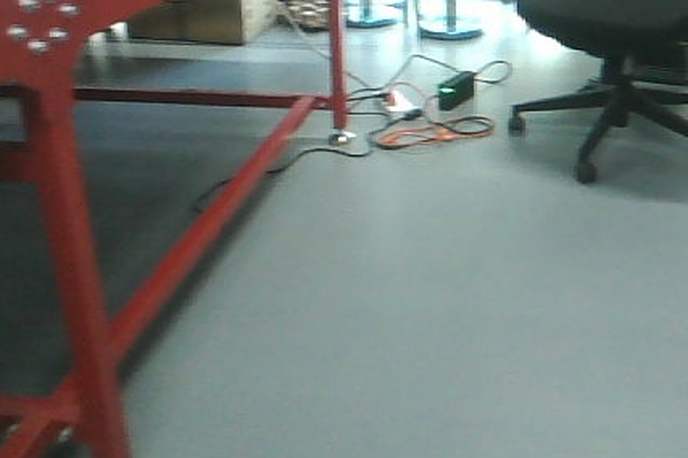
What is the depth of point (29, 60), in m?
0.903
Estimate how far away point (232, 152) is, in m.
2.456
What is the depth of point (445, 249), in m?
1.958
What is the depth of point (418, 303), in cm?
170.5
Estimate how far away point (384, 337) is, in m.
1.595
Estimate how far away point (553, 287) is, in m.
1.722
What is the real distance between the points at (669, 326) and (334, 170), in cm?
107.2
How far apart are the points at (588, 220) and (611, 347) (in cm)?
48.2
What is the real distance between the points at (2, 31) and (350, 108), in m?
1.585
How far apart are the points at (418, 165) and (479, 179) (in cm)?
18.4
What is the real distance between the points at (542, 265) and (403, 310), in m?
0.361
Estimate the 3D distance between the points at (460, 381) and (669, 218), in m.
0.834
